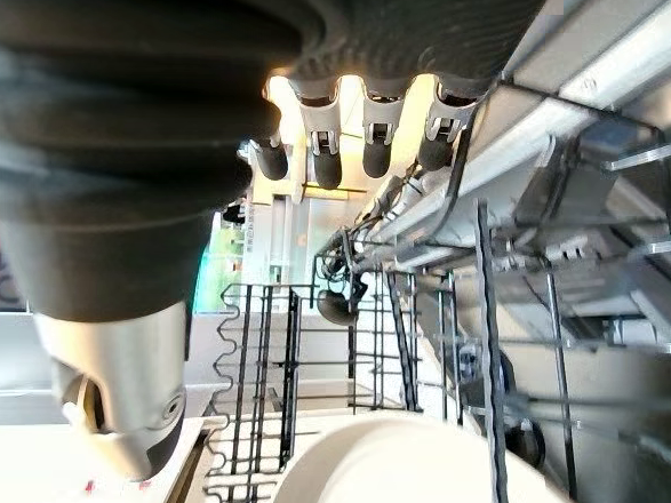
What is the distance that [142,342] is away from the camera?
0.304 feet

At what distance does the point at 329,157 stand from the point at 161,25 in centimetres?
15.4

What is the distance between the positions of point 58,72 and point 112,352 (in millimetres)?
72

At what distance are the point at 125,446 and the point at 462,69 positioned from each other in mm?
145

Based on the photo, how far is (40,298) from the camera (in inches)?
2.45

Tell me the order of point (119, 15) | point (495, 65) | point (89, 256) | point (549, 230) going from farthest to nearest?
point (549, 230) > point (495, 65) > point (89, 256) > point (119, 15)

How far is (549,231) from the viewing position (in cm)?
16.0

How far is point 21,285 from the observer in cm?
6.2

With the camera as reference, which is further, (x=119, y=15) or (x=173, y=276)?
(x=173, y=276)

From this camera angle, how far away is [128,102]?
0.042 m

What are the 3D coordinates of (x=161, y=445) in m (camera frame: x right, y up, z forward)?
(-0.063, -0.070, 0.127)

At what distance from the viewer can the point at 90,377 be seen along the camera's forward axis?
0.088 meters

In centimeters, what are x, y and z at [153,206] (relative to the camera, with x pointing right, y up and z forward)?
(-2.6, 0.6, 5.1)

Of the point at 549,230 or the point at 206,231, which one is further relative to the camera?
the point at 549,230

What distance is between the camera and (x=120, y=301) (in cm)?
6.5

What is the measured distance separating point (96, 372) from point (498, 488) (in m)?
0.155

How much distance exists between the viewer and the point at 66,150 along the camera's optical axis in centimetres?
4.4

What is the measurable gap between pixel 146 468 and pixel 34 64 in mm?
138

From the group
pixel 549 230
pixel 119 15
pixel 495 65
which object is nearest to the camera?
pixel 119 15

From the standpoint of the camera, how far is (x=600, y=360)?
193mm

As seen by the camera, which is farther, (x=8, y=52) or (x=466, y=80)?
(x=466, y=80)

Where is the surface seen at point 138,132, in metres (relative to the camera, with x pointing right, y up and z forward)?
(-0.024, 0.014, 0.044)
